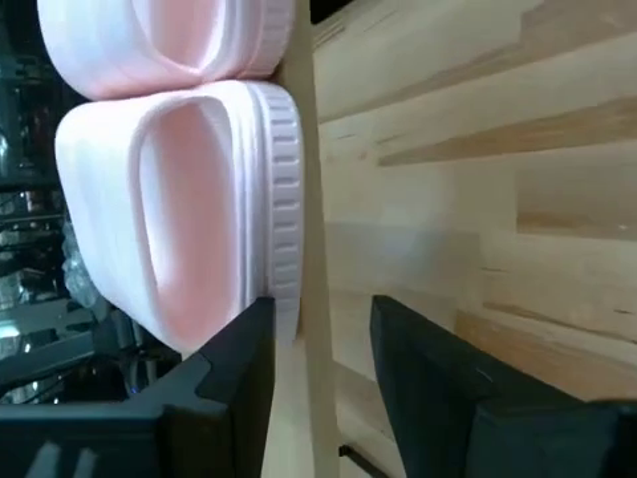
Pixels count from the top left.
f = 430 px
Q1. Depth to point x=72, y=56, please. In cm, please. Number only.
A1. 16.0

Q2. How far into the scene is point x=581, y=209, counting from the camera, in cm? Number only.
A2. 21.6

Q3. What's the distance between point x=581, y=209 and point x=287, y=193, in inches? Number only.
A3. 6.4

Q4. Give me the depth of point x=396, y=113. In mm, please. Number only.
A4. 313

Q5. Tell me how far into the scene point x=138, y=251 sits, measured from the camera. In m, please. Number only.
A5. 0.131

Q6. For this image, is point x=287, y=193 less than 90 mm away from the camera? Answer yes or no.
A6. No

